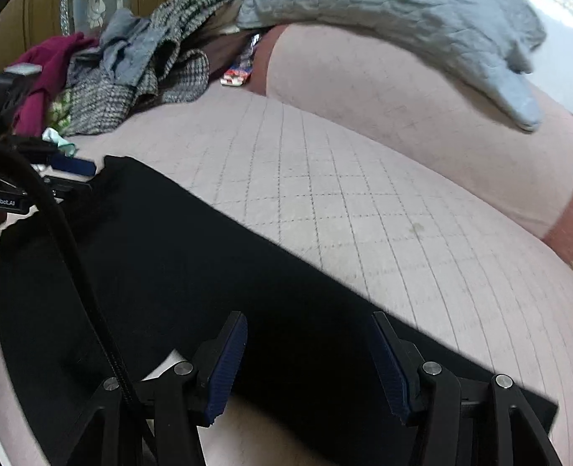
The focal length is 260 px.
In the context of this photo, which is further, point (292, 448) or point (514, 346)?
point (514, 346)

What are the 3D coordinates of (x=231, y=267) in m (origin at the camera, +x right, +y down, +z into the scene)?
(-0.041, 0.025, 0.184)

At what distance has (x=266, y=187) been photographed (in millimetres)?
261

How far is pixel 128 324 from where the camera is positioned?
15.0cm

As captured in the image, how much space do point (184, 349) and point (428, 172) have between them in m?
0.347

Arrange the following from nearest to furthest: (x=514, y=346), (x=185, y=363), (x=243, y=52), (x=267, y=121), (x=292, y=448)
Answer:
(x=185, y=363)
(x=292, y=448)
(x=514, y=346)
(x=267, y=121)
(x=243, y=52)

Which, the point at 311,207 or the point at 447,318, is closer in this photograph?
the point at 447,318

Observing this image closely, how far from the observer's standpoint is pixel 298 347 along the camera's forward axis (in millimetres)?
145

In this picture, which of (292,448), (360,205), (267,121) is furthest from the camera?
(267,121)

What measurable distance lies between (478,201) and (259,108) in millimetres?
395

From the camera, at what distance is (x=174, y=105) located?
46.3cm

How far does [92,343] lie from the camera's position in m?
0.125

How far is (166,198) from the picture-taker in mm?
239

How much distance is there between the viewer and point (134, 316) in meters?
0.155

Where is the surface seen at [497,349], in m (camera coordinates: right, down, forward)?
(0.166, 0.089, 0.136)

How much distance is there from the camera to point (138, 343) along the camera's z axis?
0.143m

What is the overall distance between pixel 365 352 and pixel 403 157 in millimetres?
291

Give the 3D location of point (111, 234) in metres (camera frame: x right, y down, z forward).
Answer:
(-0.170, -0.002, 0.206)

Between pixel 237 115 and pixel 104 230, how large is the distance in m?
0.293

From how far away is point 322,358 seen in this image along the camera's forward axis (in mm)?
139

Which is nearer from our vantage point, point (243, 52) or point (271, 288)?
point (271, 288)

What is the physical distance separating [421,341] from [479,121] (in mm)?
332

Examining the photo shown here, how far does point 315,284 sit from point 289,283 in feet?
0.061
